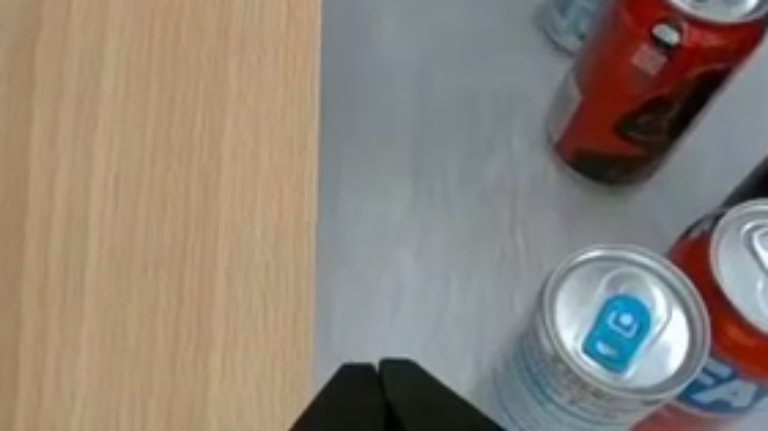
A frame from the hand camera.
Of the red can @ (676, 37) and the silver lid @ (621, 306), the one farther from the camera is the red can.
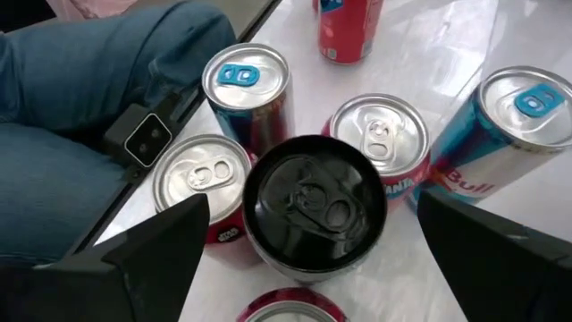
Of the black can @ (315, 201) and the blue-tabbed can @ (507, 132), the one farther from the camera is the blue-tabbed can.
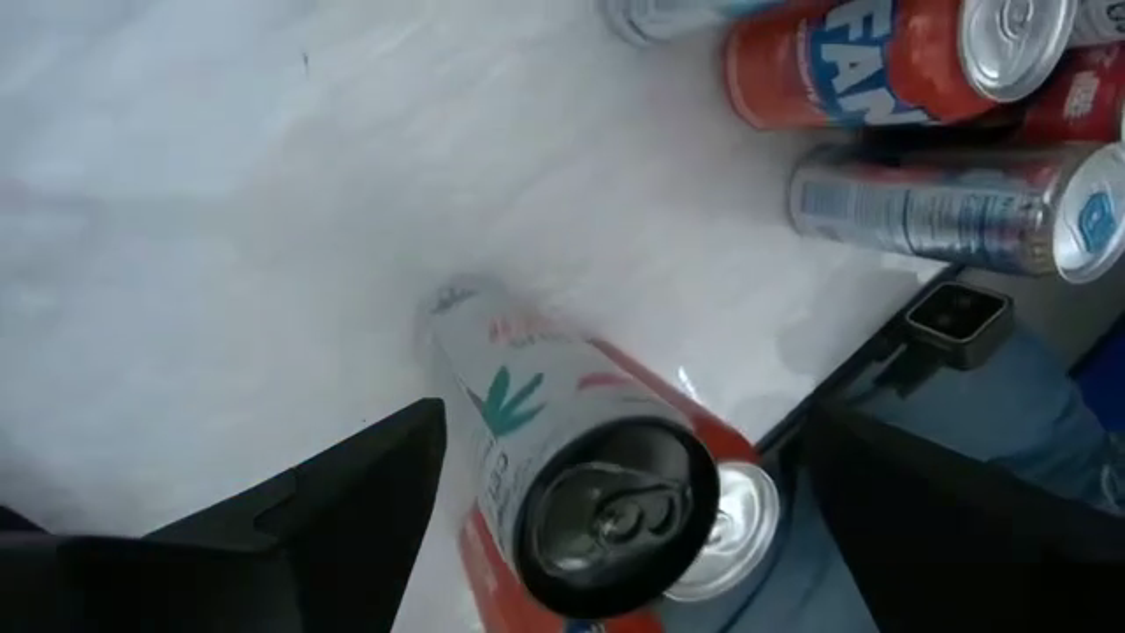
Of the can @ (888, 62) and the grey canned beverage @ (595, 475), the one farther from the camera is the can.
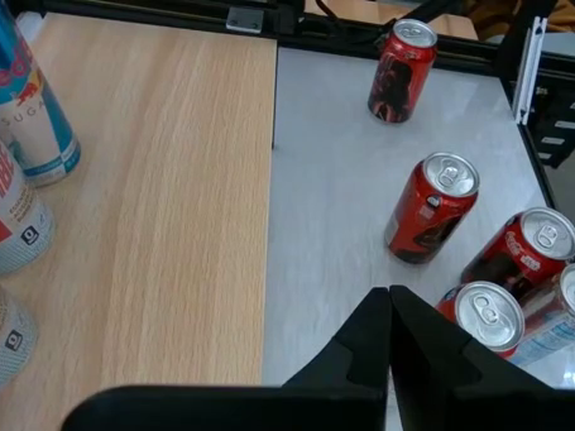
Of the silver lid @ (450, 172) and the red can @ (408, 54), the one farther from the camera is the red can.
